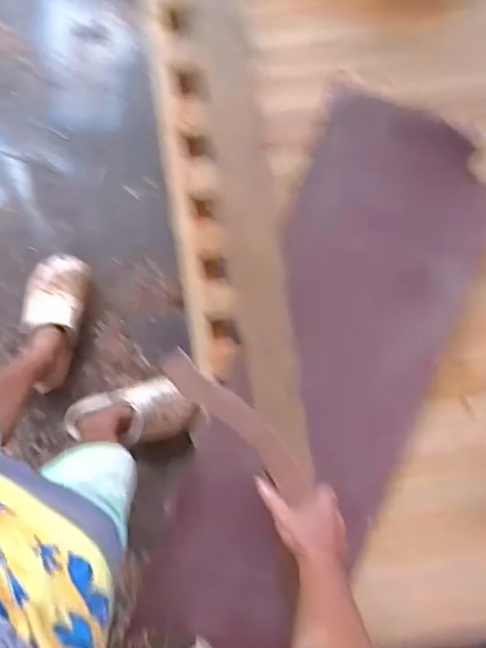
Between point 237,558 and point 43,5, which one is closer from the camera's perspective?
point 237,558

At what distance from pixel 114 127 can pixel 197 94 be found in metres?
0.546

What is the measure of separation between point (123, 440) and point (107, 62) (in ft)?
2.823

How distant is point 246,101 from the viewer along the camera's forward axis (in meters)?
0.816

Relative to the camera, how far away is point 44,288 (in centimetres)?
133.1

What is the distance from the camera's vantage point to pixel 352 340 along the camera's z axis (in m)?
0.867

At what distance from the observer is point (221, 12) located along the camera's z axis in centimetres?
81.6

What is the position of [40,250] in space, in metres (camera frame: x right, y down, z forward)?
(-0.484, -0.176, 1.399)

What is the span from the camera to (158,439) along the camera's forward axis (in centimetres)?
132.9

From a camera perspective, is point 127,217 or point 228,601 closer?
point 228,601

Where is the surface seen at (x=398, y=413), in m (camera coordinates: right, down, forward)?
(0.228, 0.131, 0.865)

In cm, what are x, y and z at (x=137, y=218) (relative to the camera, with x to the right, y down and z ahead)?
(-24.8, -24.7, 137.6)

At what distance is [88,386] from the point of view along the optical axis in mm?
1419

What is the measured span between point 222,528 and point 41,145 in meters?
0.965

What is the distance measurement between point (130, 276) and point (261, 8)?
2.218ft

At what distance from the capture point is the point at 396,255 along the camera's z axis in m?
0.840

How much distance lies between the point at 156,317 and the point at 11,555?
0.841m

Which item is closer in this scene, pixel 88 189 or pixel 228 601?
pixel 228 601

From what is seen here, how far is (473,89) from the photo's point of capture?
86.9 centimetres

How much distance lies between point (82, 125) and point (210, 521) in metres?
0.944

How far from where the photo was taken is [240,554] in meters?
0.881
